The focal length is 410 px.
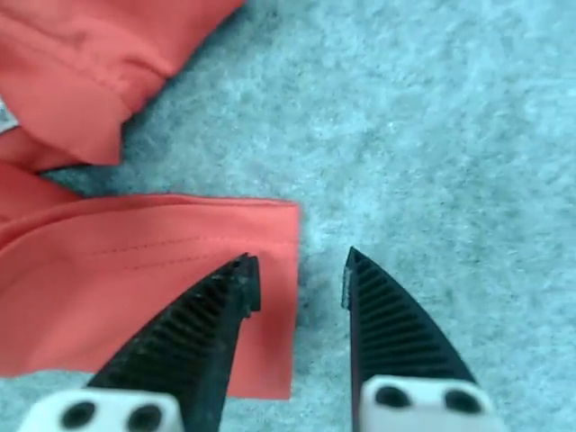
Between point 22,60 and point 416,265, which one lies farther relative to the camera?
point 416,265

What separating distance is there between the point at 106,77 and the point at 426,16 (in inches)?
3.27

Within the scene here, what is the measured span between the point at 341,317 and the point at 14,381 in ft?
0.47

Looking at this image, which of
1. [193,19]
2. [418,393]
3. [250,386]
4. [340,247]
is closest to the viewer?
[418,393]

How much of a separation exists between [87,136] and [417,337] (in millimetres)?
96

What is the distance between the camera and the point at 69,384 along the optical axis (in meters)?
0.17

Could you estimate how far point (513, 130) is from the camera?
0.393 ft

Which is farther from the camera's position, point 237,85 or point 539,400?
point 539,400

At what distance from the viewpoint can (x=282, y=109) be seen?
4.68 inches

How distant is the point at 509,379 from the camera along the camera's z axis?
167mm

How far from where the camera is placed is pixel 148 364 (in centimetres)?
8.8

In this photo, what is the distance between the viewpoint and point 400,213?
134 mm

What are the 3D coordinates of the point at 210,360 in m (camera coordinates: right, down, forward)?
(-0.016, 0.033, 0.091)

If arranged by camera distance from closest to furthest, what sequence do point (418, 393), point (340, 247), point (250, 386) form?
1. point (418, 393)
2. point (340, 247)
3. point (250, 386)

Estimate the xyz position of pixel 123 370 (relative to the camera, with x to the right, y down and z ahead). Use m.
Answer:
(-0.033, 0.033, 0.086)

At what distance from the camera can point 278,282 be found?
14.3 centimetres

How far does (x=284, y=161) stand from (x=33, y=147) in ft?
0.24

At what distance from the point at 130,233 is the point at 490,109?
116 mm

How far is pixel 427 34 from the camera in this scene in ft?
0.36

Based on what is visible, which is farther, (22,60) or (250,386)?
(250,386)

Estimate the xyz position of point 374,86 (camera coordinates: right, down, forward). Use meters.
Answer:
(0.026, -0.035, 0.115)

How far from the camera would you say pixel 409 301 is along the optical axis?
105 mm
